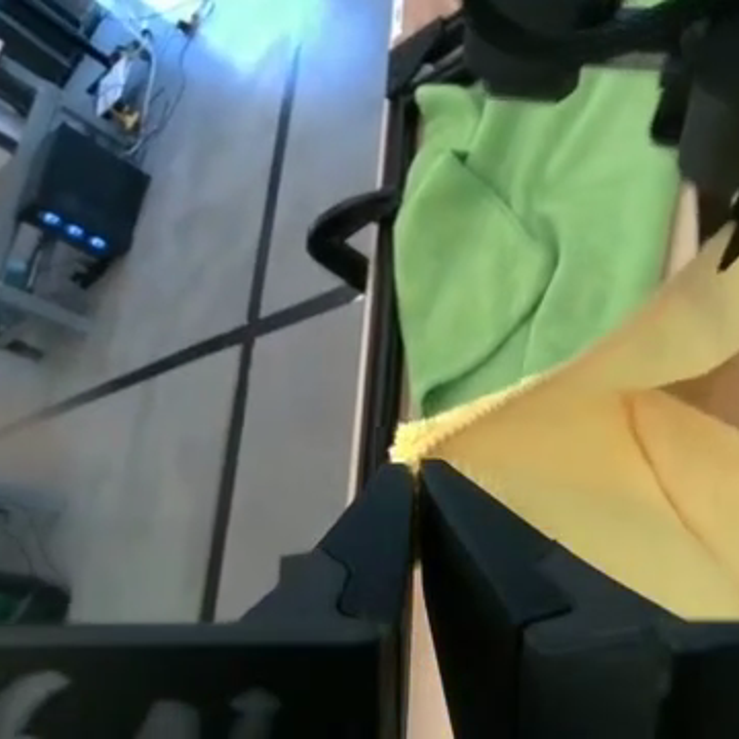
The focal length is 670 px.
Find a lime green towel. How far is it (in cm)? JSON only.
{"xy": [536, 214], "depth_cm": 45.1}
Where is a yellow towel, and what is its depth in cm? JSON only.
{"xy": [733, 532], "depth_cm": 29.6}
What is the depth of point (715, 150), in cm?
17.2
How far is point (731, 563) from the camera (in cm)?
29.2
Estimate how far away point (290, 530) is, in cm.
176.4
